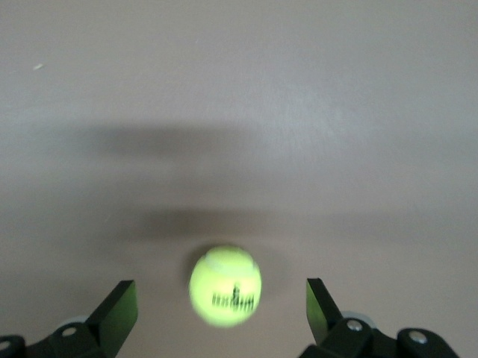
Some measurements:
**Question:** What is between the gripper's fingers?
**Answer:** It is a bright yellow-green tennis ball with dark printing.

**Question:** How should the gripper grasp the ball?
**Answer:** Around its middle, gently but firmly.

**Question:** How far does the TCP still need to travel forward to reach the level of the ball seen at 225,286?
**Answer:** about 83 mm

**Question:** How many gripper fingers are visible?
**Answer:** Two fingers.

